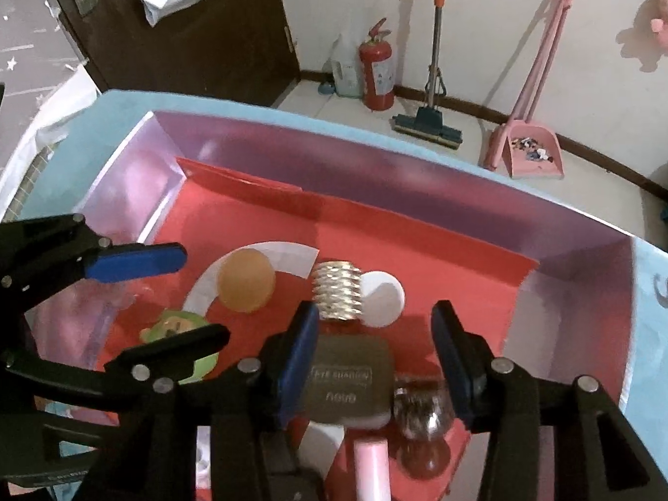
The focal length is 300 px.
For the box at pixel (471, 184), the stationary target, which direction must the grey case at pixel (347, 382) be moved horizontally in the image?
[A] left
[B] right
B
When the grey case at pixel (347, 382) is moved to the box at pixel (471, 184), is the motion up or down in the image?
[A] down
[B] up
B
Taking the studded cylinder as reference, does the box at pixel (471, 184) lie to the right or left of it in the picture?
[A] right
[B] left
A
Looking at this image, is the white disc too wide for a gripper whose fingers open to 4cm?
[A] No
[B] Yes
A
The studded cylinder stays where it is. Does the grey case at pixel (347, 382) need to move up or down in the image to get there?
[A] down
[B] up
B
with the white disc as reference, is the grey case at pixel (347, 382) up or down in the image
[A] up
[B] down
B
